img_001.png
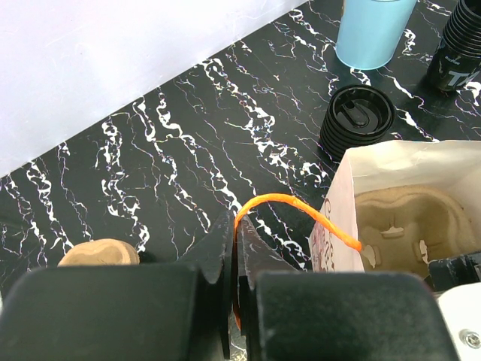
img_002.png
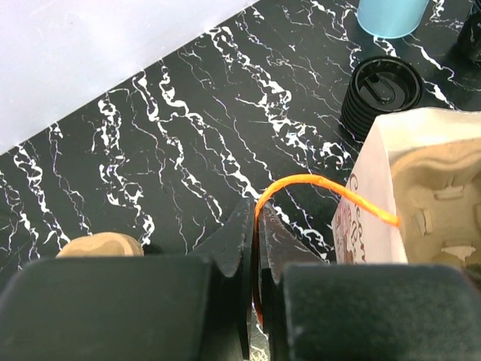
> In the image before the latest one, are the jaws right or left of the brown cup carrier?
right
